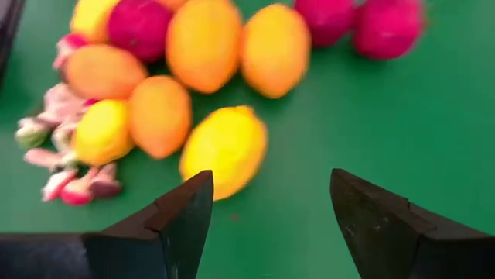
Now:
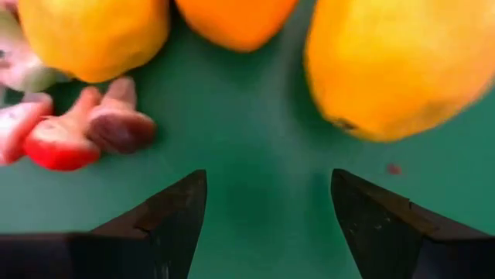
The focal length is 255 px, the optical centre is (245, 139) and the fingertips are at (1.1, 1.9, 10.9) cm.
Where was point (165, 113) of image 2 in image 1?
[129, 180]
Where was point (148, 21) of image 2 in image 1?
[122, 143]
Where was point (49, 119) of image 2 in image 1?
[73, 180]
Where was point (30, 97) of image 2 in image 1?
[67, 170]
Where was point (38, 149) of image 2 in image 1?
[66, 194]
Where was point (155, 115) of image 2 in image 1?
[123, 181]
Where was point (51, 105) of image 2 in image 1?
[75, 174]
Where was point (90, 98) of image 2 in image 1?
[94, 172]
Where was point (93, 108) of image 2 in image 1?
[93, 177]
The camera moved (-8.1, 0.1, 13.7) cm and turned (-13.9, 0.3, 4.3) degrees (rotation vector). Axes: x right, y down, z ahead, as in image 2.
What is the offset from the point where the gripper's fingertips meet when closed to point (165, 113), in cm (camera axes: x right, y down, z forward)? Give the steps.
Match in image 1: (129, 180)
Lens distortion: small
Corrected for the turn = (129, 180) rotated by (13.9, -0.3, -4.3) degrees = (130, 126)
Disparity in x = 130 − 165 = -35 px
Pixels from centre = 130 − 245 = -115 px
Depth = (focal length × move right − pixels from centre × move ahead) ÷ disparity = (255 × (-8.1) − (-115) × 13.7) ÷ (-35) = (-2065.5 − (-1575.5)) ÷ (-35) = -490 ÷ (-35) = 14.0 cm
Right of the camera = (x − centre x) × depth ÷ focal length = (165 − 245) × 14.0 ÷ 255 = -4.4 cm
Down from the camera = (y − centre y) × depth ÷ focal length = (113 − 139) × 14.0 ÷ 255 = -1.4 cm
Offset = (right, down, depth) − fingertips = (-4.4, -1.4, 14.0) − (1.1, 1.9, 10.9) = (-5.5, -3.3, 3.1) cm
Between the fingers? no
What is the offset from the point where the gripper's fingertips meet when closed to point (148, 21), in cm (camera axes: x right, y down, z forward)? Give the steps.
Match in image 1: (122, 143)
Lens distortion: small
Corrected for the turn = (122, 143) rotated by (13.9, -0.3, -4.3) degrees = (116, 90)
Disparity in y = 90 − 21 = 69 px
Pixels from centre = 90 − 139 = -49 px
Depth = (focal length × move down − pixels from centre × move ahead) ÷ disparity = (255 × 0.1 − (-49) × 13.7) ÷ 69 = (25.5 − (-671.3)) ÷ 69 = 696.8 ÷ 69 = 10.1 cm
Right of the camera = (x − centre x) × depth ÷ focal length = (148 − 245) × 10.1 ÷ 255 = -3.8 cm
Down from the camera = (y − centre y) × depth ÷ focal length = (21 − 139) × 10.1 ÷ 255 = -4.7 cm
Offset = (right, down, depth) − fingertips = (-3.8, -4.7, 10.1) − (1.1, 1.9, 10.9) = (-4.9, -6.6, -0.8) cm
Between the fingers? no
